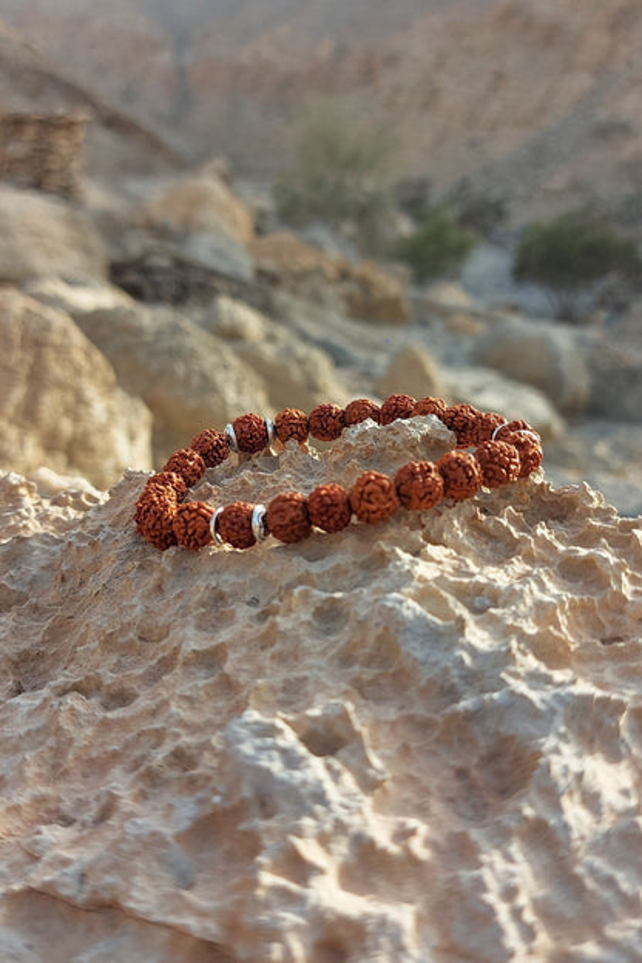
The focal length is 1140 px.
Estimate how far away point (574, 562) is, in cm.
18.4
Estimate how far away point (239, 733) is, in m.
0.162
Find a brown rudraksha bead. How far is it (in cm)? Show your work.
Location: (156, 517)
Endpoints: (155, 489), (159, 550)
Apparent size = √((159 - 155)² + (550 - 489)²) = 61 px
Physical size ≈ 1.0 cm
Depth = focal length · physical size / apparent size = 1140 · 1.0 / 61 = 18.7 cm
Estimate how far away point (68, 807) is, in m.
0.165
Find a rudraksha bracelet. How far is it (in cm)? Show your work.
Location: (329, 500)
Endpoints: (138, 506), (539, 439)
Apparent size = √((539 - 138)² + (506 - 439)²) = 407 px
Physical size ≈ 6.8 cm
Depth = focal length · physical size / apparent size = 1140 · 6.8 / 407 = 19.0 cm
